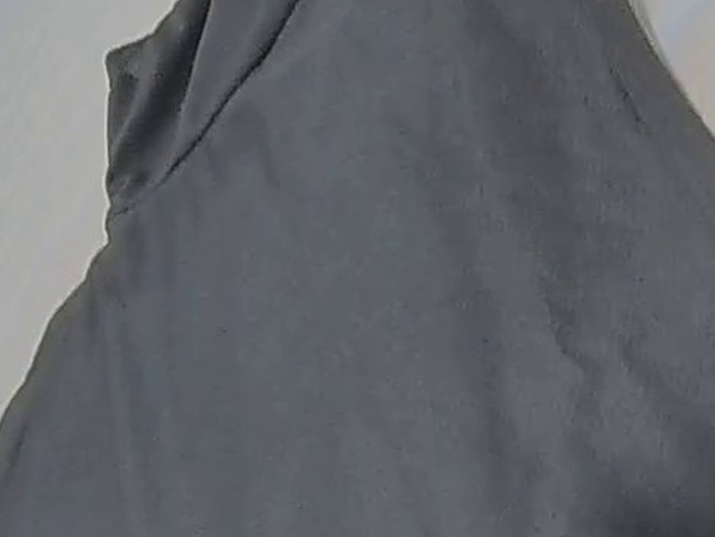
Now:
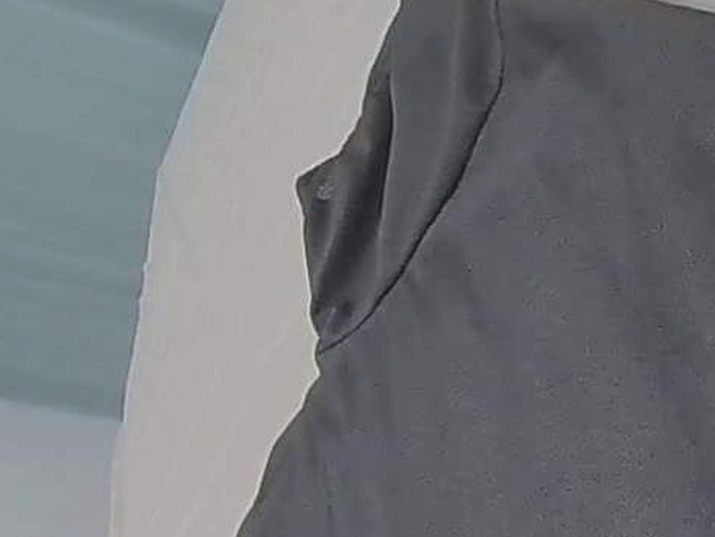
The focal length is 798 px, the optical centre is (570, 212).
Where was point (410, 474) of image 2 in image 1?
[190, 320]
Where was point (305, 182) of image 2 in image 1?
[115, 58]
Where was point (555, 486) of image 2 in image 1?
[327, 308]
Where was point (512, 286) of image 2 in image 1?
[306, 138]
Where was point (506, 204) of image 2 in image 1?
[309, 68]
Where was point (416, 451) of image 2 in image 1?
[198, 297]
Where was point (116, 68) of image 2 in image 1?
out of view
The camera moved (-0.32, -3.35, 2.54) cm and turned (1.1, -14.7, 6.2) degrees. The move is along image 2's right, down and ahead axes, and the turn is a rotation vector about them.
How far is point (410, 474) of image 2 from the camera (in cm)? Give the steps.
Same point in image 1: (190, 320)
Lens distortion: too large to triangulate
Depth by eye ≈ 25.0 cm
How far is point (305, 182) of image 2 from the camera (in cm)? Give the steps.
Same point in image 1: (115, 58)
Lens distortion: too large to triangulate
Depth by eye ≈ 35.9 cm
